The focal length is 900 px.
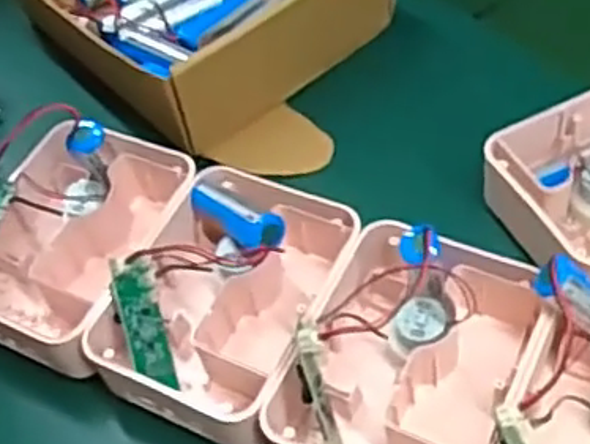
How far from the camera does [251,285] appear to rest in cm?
46.9

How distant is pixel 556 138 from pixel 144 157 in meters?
0.23

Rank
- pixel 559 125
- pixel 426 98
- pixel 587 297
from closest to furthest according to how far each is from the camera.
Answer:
pixel 587 297, pixel 559 125, pixel 426 98

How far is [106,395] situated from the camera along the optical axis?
45.9cm

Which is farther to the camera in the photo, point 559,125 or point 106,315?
point 559,125

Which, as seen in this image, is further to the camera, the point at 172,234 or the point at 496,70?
the point at 496,70

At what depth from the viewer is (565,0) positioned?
634mm

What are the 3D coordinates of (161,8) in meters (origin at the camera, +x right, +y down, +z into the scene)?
(-0.090, -0.144, 0.604)

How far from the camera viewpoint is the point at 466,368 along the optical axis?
44.0 cm

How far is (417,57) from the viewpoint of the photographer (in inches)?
22.93

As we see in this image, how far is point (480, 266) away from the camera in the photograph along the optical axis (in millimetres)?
429

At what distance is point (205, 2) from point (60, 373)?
27.2 centimetres

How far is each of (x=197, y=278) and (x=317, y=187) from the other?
0.291 ft

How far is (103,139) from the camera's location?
484mm

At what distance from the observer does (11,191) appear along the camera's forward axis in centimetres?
49.3

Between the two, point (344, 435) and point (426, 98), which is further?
point (426, 98)

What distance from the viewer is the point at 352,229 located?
17.88 inches

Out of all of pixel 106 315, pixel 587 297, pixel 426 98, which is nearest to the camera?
pixel 587 297

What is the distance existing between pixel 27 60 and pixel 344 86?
224mm

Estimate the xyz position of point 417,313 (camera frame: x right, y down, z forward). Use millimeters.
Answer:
(57, 43, 424)

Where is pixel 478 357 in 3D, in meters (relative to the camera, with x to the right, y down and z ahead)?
(0.090, 0.066, 0.443)

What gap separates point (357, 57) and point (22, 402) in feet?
0.96

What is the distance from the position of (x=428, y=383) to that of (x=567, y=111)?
17.1 centimetres
